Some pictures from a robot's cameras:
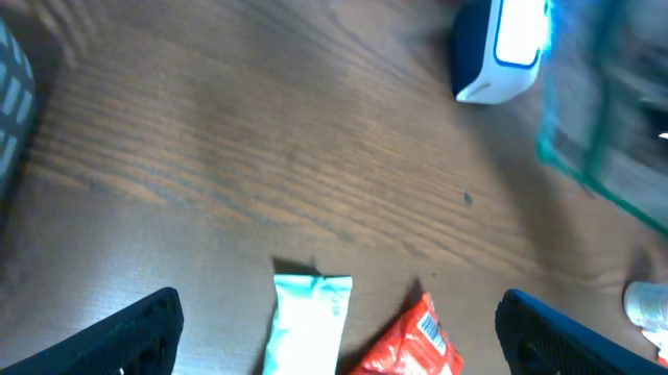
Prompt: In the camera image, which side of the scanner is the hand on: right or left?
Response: left

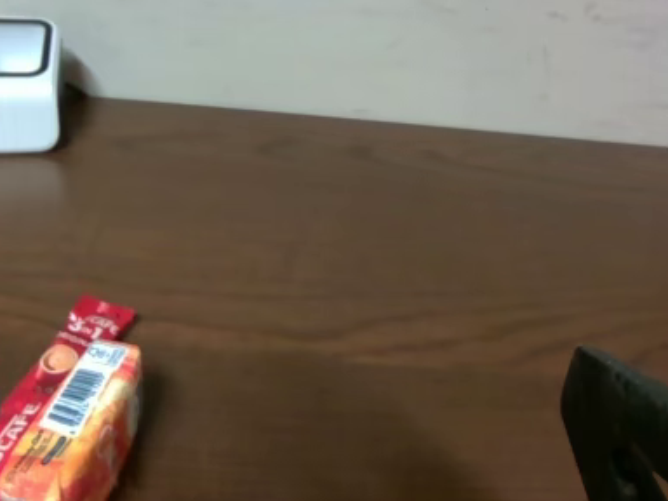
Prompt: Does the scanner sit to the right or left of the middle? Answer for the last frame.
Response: left

